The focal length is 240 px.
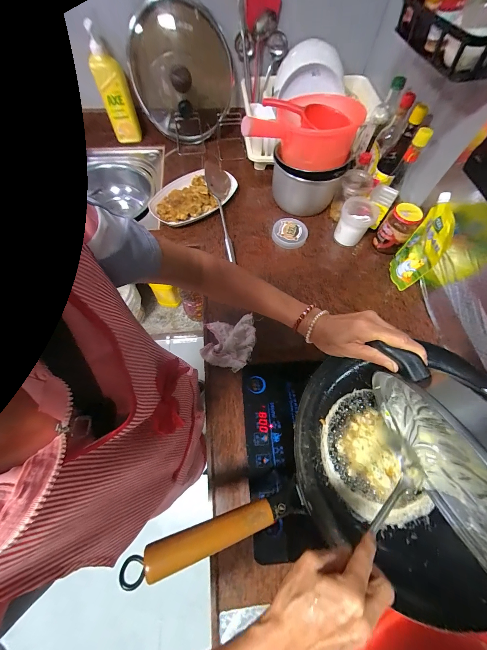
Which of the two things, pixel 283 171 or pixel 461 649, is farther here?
pixel 283 171

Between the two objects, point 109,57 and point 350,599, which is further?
point 109,57

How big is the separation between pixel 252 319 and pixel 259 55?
32.07 inches

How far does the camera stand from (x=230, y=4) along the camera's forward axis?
63.8cm

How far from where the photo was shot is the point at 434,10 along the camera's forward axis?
44.6 centimetres

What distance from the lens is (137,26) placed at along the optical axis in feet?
2.50

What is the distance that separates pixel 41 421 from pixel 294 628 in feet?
0.92

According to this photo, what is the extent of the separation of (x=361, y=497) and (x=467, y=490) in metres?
0.15

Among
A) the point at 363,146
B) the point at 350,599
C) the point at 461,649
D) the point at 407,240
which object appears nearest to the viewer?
the point at 350,599

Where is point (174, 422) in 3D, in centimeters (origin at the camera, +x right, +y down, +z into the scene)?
(-9.0, 12.6, 31.8)

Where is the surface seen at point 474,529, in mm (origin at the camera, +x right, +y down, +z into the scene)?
(273, 241, 289)

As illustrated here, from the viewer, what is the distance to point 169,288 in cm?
125.0

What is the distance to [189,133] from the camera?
2.793 feet

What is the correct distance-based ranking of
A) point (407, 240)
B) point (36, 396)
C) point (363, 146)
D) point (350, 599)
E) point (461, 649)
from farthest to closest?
point (363, 146) > point (407, 240) > point (461, 649) > point (350, 599) > point (36, 396)

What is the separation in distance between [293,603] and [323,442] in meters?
0.25

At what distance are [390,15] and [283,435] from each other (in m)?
0.88

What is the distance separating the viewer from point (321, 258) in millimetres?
730

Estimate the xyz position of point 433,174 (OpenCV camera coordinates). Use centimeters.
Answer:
(47.5, -37.5, 61.1)

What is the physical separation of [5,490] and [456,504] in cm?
46.2

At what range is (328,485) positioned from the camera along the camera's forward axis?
0.42 meters

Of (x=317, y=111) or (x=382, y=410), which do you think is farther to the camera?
(x=317, y=111)

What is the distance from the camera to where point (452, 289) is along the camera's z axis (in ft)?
1.95

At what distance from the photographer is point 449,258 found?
1.934ft
